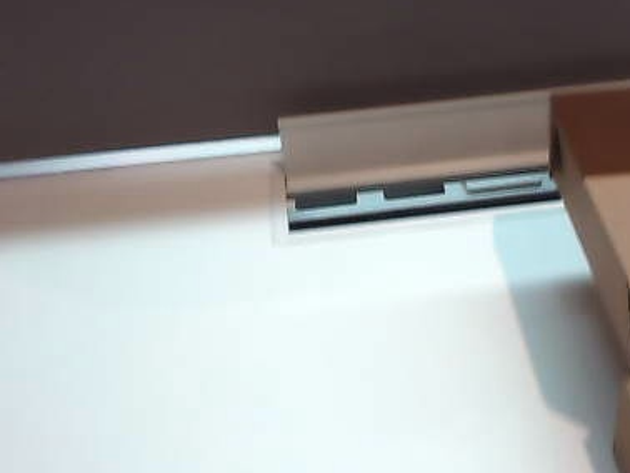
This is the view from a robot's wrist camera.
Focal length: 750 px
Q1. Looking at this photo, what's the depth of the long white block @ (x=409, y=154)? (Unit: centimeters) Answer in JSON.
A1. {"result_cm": 69.2}

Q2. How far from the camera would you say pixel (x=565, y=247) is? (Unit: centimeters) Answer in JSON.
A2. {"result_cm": 57.4}

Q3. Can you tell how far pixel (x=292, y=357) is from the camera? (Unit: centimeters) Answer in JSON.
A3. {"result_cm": 50.4}

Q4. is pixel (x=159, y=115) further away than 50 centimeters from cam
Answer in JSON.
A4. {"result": true}

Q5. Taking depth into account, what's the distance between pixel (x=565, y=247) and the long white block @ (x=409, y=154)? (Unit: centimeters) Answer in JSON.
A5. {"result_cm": 18.1}

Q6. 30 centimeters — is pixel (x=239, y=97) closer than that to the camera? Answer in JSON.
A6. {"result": false}

